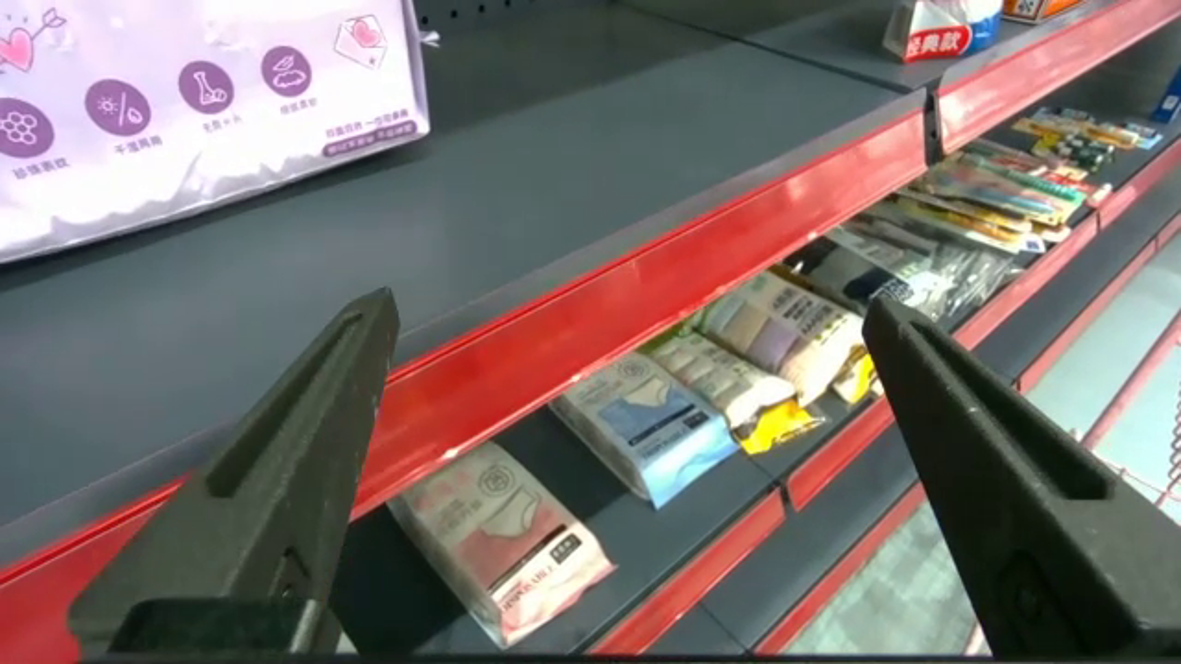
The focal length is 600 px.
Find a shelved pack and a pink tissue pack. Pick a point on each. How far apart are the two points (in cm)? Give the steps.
Shelved pack: pixel (510, 550), depth ≈ 56.1 cm
Pink tissue pack: pixel (181, 102), depth ≈ 24.1 cm
Difference across the image ≈ 30.5 cm
Depth difference = 56.1 - 24.1 = 32.0 cm
Distance = √(difference across the image² + depth difference²) = √(30.5² + 32.0²) = 44.2 cm
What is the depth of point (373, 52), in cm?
26.8
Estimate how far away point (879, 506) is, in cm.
108.4
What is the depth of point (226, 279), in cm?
24.4
